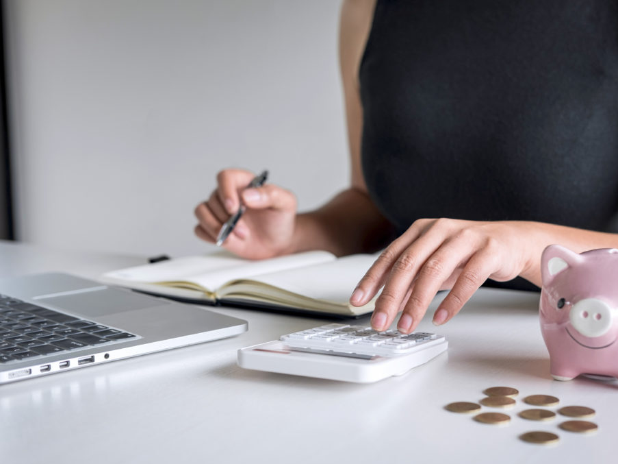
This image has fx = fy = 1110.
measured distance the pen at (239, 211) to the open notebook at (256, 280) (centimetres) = 23.5
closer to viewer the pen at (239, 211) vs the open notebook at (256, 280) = open notebook
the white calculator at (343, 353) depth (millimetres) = 769
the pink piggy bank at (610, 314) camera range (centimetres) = 73.3
